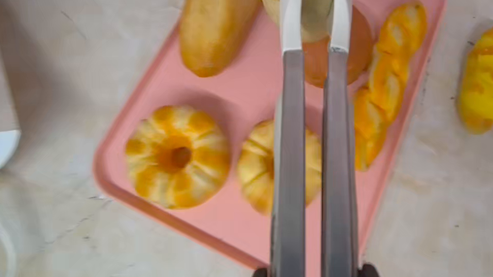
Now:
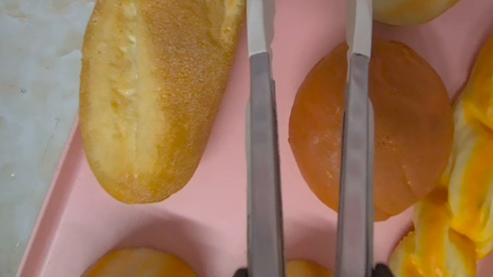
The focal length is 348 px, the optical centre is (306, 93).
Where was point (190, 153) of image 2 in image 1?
[234, 41]
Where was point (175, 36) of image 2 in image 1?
out of view
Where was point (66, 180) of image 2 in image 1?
[153, 68]
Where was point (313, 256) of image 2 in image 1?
hidden
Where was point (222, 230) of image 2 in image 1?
[240, 106]
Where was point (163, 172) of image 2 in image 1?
[220, 44]
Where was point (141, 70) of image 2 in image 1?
out of view
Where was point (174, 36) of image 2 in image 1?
out of view
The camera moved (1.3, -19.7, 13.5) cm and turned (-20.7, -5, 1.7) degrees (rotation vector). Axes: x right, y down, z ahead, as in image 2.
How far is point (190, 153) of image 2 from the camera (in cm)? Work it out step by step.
Match in image 1: (234, 41)
Lens distortion: small
Corrected for the turn = (234, 41) rotated by (20.7, 5, -1.7) degrees = (255, -97)
Shift in y = -97 − 153 = -250 px
Pixels from centre = -97 − 93 = -190 px
Depth = (focal length × move down − pixels from centre × move ahead) ÷ shift = (348 × (-19.7) − (-190) × 13.5) ÷ (-250) = (-6855.6 − (-2565)) ÷ (-250) = -4290.6 ÷ (-250) = 17.2 cm
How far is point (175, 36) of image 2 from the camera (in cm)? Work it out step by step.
Match in image 1: out of view, so can't triangulate
Estimated depth ≈ 15.9 cm
